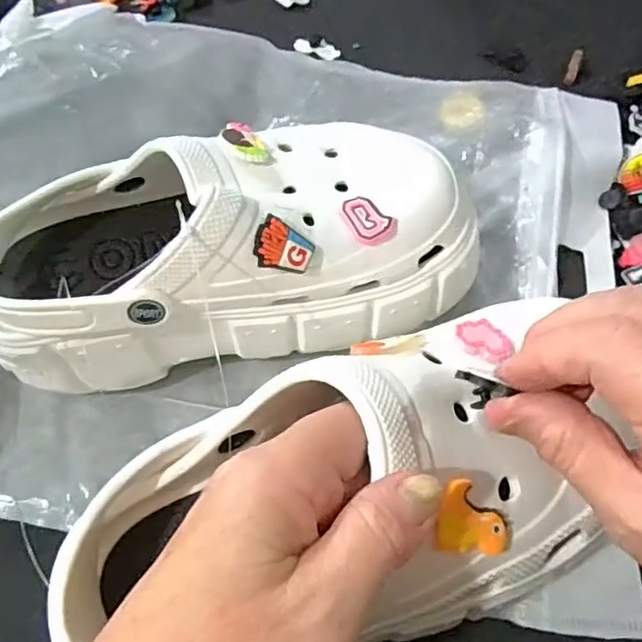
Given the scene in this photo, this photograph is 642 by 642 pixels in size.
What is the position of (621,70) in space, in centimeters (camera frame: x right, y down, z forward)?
(20.5, -17.1, 42.7)

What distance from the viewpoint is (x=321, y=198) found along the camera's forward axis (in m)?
0.28

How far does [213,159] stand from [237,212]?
41 mm

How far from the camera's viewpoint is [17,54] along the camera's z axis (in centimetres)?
29.9

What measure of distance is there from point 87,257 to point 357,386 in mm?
170

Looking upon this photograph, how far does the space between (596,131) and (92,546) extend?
0.36 metres

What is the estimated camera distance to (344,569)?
0.16m

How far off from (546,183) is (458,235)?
0.300ft

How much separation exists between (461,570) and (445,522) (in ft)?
0.07

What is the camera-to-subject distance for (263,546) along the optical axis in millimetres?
153

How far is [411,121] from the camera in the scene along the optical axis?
401 mm

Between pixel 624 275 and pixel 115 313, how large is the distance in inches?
10.86

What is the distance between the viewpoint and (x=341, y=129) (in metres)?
0.31

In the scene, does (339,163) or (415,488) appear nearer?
(415,488)

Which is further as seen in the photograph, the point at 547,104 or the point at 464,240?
the point at 547,104

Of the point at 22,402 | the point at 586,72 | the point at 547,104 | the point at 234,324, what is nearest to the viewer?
the point at 234,324

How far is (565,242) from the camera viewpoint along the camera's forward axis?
0.35 meters

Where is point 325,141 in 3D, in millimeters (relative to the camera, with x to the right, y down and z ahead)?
(2, -90, 307)

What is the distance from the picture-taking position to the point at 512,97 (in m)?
0.40

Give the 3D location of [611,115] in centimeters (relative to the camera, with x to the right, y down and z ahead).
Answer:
(18.3, -13.0, 39.4)

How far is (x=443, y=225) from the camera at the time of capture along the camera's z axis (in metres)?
0.29

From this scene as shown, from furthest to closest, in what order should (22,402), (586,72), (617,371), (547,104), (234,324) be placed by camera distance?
(586,72) → (547,104) → (22,402) → (234,324) → (617,371)

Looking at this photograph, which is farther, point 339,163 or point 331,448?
point 339,163
